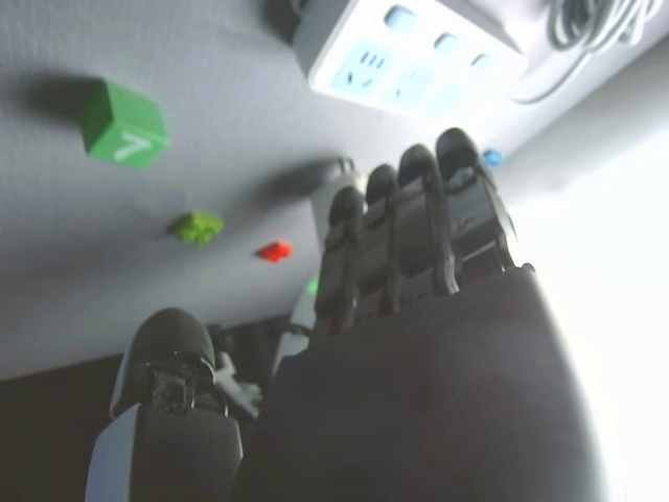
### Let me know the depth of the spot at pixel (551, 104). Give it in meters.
0.381 m

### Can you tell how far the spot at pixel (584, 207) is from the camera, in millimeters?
503 mm

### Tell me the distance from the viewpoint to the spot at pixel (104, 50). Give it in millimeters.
155 mm

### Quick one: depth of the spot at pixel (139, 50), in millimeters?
162 mm

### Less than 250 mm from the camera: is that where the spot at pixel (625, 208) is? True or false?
false

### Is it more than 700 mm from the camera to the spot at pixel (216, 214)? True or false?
false

